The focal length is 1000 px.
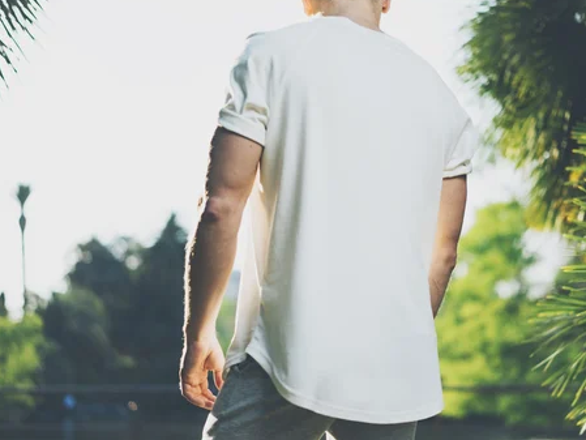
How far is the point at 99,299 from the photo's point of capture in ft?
135

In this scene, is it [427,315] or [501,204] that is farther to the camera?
[501,204]

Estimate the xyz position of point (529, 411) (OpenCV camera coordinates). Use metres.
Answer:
(9.17, 7.45, 38.70)

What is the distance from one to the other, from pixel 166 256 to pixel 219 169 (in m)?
40.7

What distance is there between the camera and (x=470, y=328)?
39180 mm

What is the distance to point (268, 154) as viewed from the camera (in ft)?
4.96

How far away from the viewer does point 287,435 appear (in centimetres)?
151

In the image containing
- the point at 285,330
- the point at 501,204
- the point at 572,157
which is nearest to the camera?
the point at 285,330

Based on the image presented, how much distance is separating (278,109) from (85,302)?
130ft

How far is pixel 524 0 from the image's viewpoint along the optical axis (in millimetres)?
4769

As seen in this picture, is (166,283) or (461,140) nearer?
(461,140)

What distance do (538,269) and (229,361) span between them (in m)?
38.1

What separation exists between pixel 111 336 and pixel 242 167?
131 ft

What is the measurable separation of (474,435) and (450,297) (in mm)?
6145

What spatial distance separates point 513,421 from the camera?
38.4m

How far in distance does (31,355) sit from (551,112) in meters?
26.6

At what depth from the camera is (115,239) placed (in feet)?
143

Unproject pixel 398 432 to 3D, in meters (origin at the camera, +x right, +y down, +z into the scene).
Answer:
(0.16, 0.33, 1.54)

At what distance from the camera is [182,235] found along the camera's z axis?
4287 cm

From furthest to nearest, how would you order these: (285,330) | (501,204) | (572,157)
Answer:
(501,204), (572,157), (285,330)

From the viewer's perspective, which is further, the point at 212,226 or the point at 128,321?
the point at 128,321

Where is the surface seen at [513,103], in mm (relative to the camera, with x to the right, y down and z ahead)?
(1085, -572, 4909)

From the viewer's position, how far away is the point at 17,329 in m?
28.9
